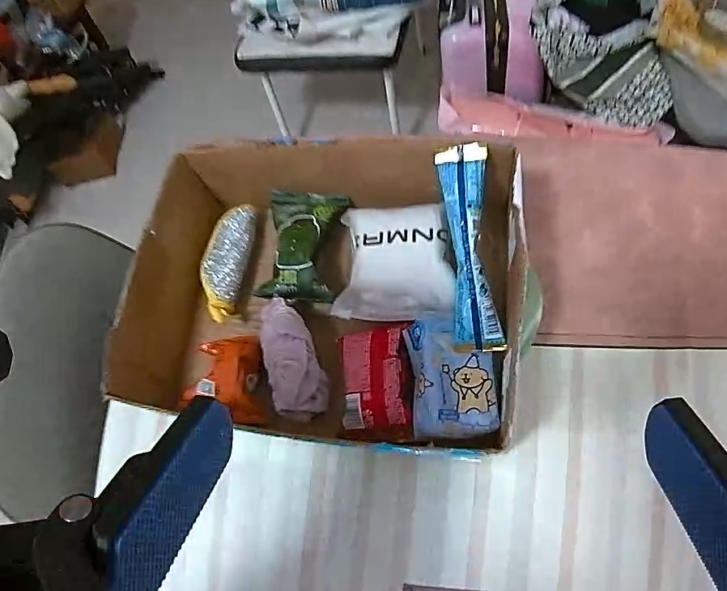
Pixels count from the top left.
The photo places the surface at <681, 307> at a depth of 40 centimetres.
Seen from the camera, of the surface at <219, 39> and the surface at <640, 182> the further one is the surface at <219, 39>.
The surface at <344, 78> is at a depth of 157 centimetres.
